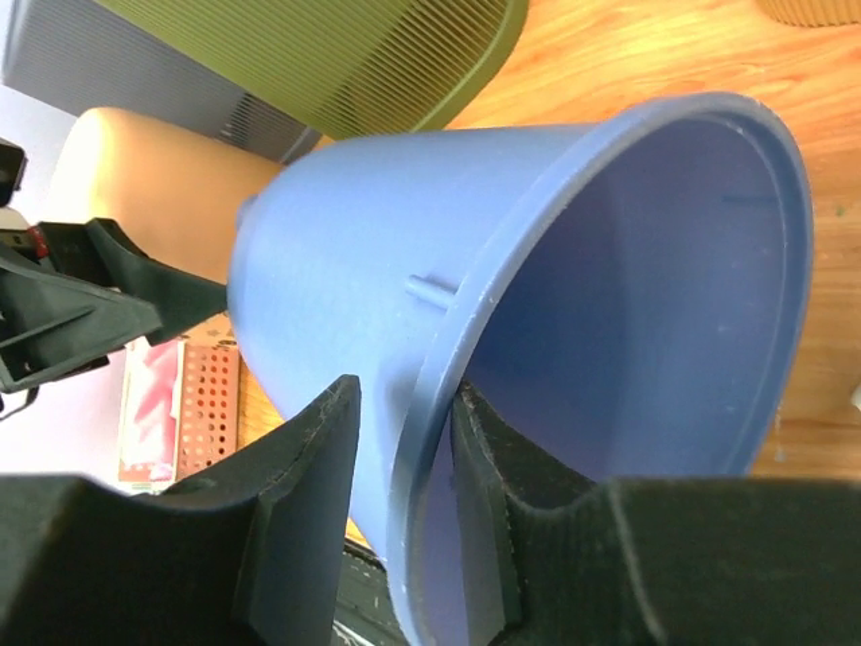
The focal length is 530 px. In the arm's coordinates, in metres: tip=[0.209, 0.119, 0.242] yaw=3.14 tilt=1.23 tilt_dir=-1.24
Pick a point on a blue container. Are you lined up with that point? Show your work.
Blue container: at (608, 272)
Going straight down, the gripper lands at: (407, 388)
Offset right in the picture ≈ 0.004 m
Offset up in the picture ≈ 0.069 m
Picture right, in the arm's axes = (cos(yaw), sin(yaw)) = (cos(3.14), sin(3.14)) = (-1.000, 0.002)
Picture up, in the arm's axes = (-sin(yaw), cos(yaw)) = (-0.002, -1.000)
Move = offset right × picture right + offset up × picture up = 0.004 × (-1.000, 0.002) + 0.069 × (-0.002, -1.000) = (-0.004, -0.069) m
Target = tip + move = (0.209, 0.119) + (-0.004, -0.069) = (0.205, 0.050) m
Length of the move = √((-0.004)² + (-0.069)²) = 0.069 m
Lined up (within 0.02 m)? 0.069 ≥ 0.02, so no
